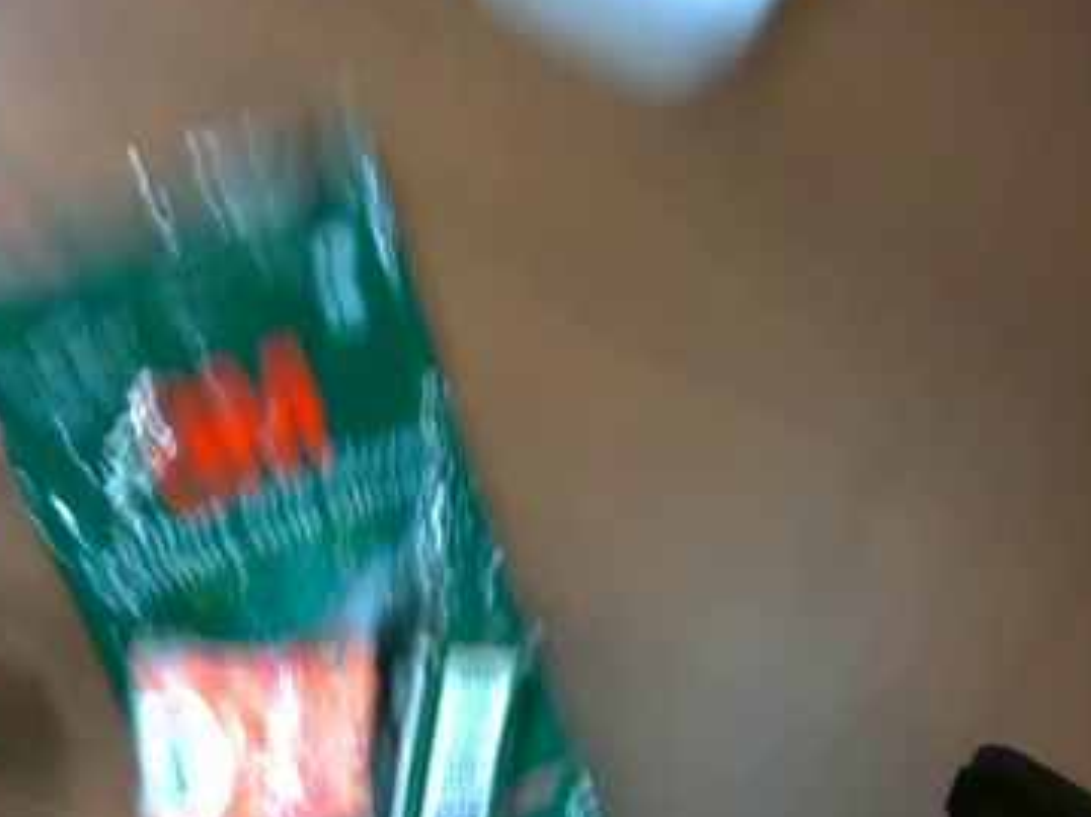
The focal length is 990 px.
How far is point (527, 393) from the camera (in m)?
0.34
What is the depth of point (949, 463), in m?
0.38
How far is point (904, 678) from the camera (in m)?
0.39
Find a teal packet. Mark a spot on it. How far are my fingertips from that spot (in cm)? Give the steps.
Where the fingertips would meet: pixel (437, 810), depth ≈ 9.5 cm
Teal packet: pixel (177, 308), depth ≈ 30.7 cm
Ahead = object depth - fingertip depth = 30.7 - 9.5 = 21.2 cm
Right of the fingertips ≈ -8.3 cm
Down from the fingertips ≈ -8.1 cm
Straight-line distance = √(ahead² + right² + down²) = √(21.2² + (-8.3)² + (-8.1)²) = 24.2 cm
